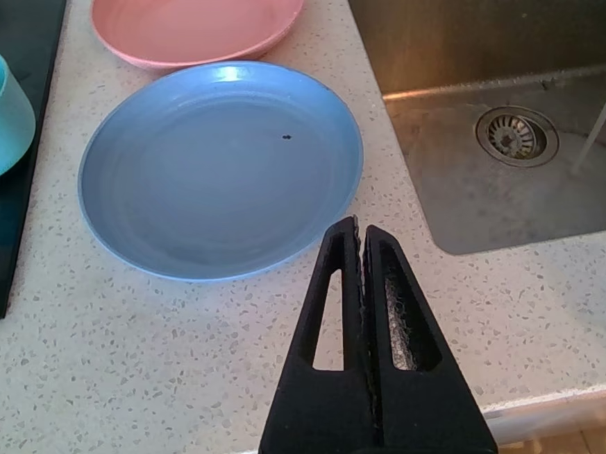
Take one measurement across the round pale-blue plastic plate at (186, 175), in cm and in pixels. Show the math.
True size ≈ 20.0 cm
Edges: (77, 189), (362, 155)
Size in pixels = √((362 - 77)² + (189 - 155)²) = 287 px
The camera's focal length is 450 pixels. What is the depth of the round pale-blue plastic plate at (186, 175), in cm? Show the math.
Distance from the camera = focal length · true size / size in pixels = 450 · 20.0 / 287 = 31.4 cm
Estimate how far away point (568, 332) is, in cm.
27.9
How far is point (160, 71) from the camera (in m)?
0.394
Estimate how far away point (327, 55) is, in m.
0.416
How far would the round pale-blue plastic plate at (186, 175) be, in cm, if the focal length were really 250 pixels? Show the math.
Distance from the camera = focal length · true size / size in pixels = 250 · 20.0 / 287 = 17.4 cm
